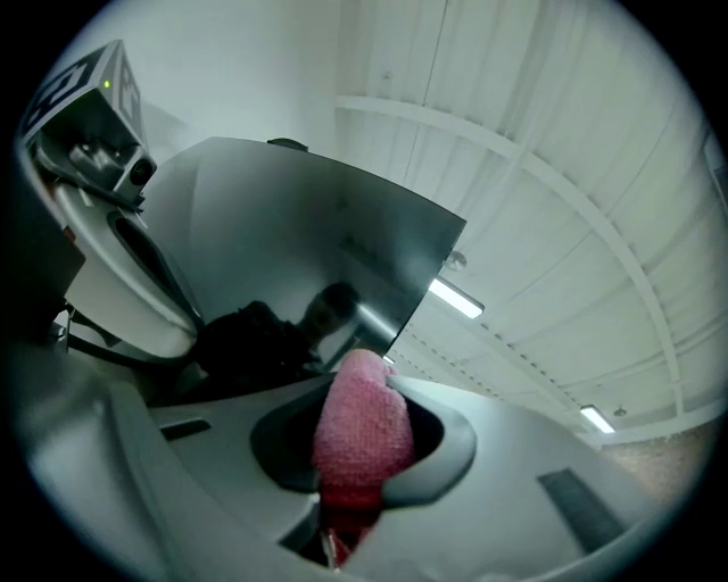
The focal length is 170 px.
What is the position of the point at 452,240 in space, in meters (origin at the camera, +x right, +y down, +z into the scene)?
(0.135, -0.074, 0.246)

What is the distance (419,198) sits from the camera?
279 millimetres

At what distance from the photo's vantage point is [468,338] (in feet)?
7.409

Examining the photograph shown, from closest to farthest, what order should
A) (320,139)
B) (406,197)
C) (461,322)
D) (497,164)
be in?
1. (406,197)
2. (497,164)
3. (320,139)
4. (461,322)

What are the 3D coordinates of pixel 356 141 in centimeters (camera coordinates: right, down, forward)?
(-8.8, -144.9, 139.3)

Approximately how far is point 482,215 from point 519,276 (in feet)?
2.139

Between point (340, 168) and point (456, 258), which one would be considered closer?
point (340, 168)

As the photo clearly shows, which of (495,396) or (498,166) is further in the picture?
(495,396)

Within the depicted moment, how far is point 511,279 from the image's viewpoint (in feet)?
4.286

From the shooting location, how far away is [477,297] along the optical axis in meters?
1.710

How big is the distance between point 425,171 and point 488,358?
8.835 feet

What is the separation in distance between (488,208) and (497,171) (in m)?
0.295

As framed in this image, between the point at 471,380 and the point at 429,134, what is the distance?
4041 mm

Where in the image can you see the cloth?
(362,426)

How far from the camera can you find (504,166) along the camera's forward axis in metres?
0.830

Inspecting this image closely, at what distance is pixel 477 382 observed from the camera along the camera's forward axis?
289.8cm

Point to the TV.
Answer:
(297,251)

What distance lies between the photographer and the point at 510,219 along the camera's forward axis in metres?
1.030

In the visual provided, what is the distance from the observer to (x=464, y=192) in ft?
3.764
